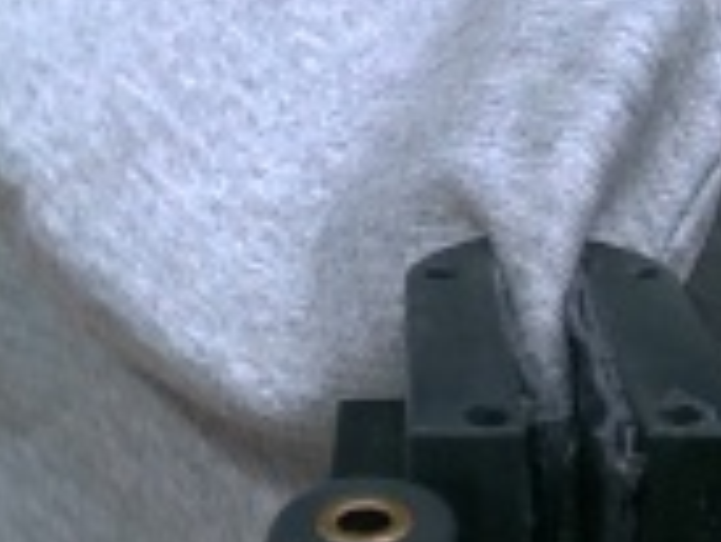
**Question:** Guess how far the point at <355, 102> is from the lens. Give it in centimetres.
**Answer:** 17.9 cm.

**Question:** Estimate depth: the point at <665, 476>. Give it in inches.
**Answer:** 3.1 in.

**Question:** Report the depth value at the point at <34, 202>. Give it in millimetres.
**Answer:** 175 mm.

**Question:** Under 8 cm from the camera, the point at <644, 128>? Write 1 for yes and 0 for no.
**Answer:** 0

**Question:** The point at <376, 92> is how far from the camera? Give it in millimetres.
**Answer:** 180 mm.

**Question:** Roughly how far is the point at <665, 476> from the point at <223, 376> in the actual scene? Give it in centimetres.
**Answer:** 8.8 cm.

